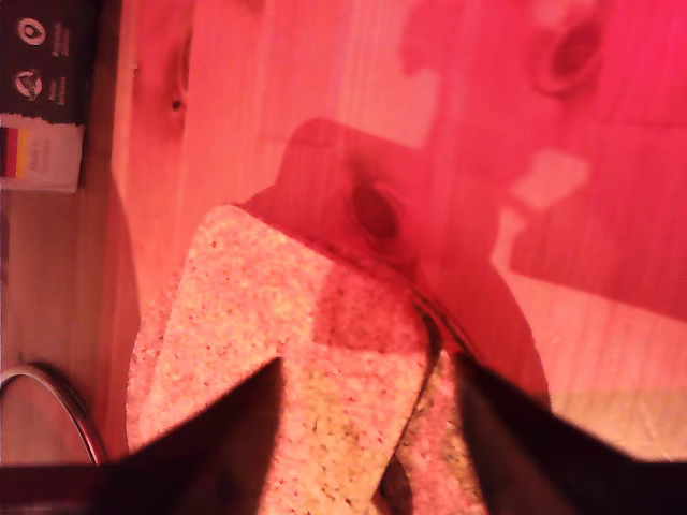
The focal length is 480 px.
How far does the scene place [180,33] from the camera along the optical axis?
254 millimetres

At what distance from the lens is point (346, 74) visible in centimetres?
20.0

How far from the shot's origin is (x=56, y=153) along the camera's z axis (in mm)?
289

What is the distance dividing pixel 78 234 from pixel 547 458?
33.0cm

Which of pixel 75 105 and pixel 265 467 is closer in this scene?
pixel 265 467

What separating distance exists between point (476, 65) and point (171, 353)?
0.158 metres

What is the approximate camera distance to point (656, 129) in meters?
0.141

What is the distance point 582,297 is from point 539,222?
0.091 feet

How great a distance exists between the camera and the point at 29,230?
0.361 m

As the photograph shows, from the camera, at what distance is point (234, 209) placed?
170 mm

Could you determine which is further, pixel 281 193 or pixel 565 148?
pixel 281 193

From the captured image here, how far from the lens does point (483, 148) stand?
170 mm

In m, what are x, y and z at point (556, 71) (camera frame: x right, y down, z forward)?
(0.064, -0.063, 0.155)

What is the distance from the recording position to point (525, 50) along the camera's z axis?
16.0 cm

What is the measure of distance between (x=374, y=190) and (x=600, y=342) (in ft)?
0.323

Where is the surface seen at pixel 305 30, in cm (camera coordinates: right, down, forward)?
(-2.2, -10.2, 20.9)
